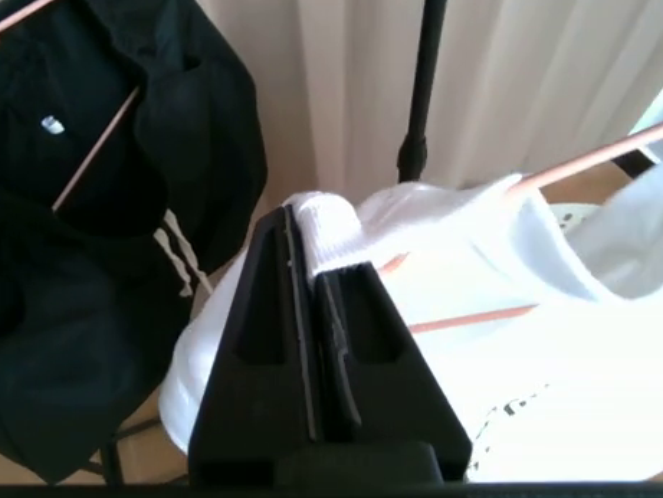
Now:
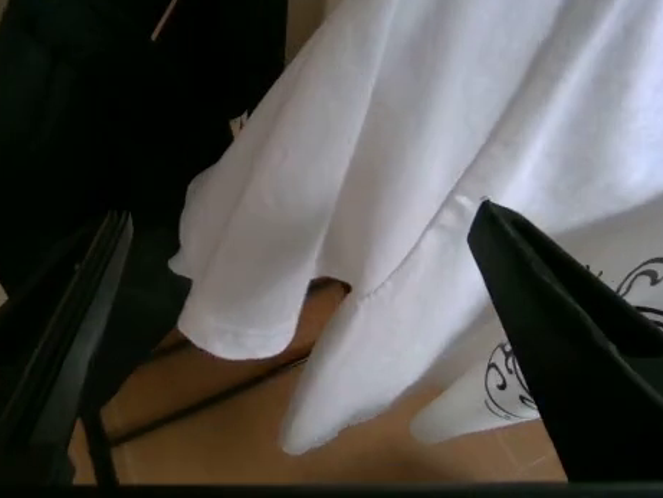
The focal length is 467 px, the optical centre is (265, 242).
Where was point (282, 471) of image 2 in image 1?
out of view
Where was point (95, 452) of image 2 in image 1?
out of view
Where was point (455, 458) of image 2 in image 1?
out of view
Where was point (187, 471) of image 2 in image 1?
out of view
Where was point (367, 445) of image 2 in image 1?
out of view
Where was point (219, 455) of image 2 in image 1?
out of view
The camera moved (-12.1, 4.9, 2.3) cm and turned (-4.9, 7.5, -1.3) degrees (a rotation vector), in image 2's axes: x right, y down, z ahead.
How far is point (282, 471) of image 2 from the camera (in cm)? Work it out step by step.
Match in image 1: out of view, so can't triangulate
Estimated depth ~ 106.1 cm
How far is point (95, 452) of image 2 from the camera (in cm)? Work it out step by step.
Match in image 1: out of view, so can't triangulate
Estimated depth ~ 106.3 cm
